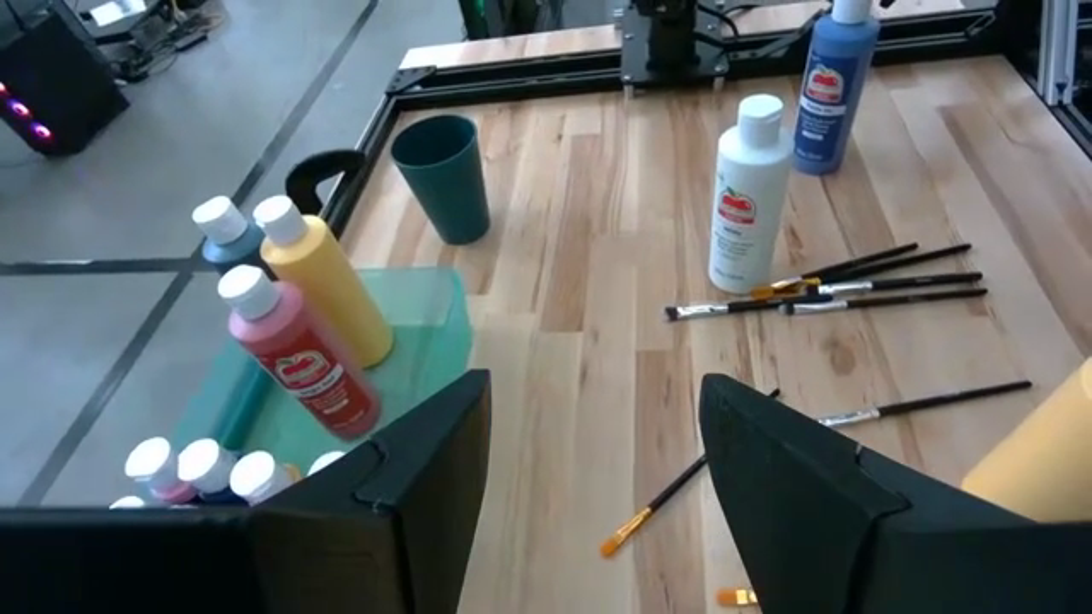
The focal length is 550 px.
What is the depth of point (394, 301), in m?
0.478
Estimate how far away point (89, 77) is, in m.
2.768
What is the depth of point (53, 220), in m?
2.357
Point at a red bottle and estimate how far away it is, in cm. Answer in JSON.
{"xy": [282, 333], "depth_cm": 33.2}
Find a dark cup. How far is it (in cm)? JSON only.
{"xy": [437, 144], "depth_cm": 53.6}
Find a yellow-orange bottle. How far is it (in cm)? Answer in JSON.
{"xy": [304, 256], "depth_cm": 37.6}
